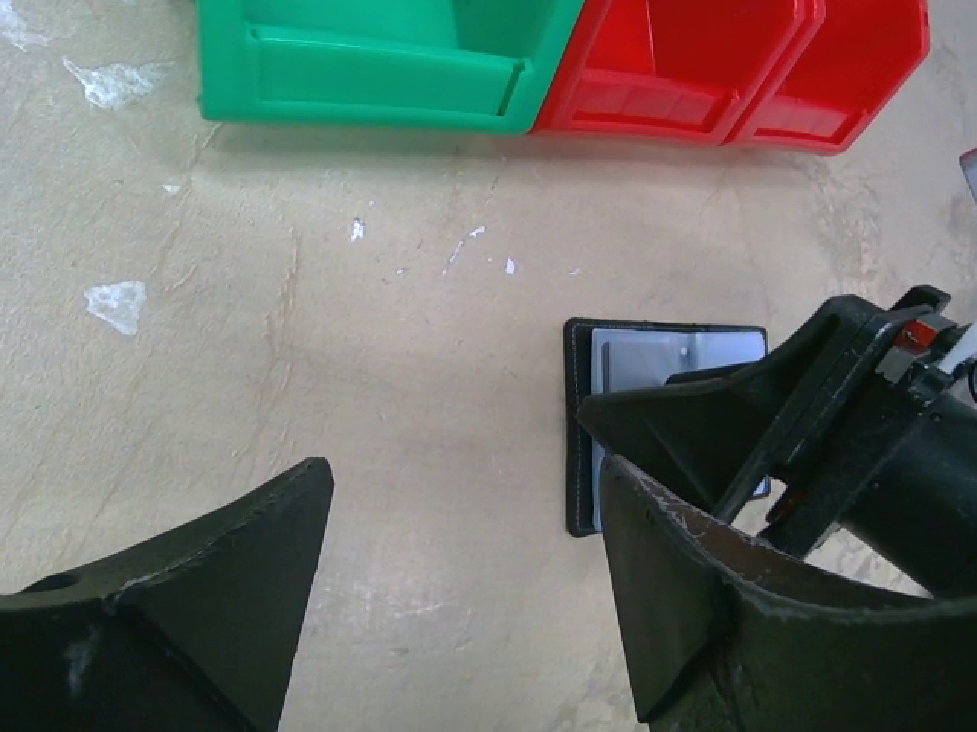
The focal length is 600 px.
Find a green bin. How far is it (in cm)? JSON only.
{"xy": [449, 64], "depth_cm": 20.0}
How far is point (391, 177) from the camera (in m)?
0.23
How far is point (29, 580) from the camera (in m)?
0.17
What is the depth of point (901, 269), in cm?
46.7
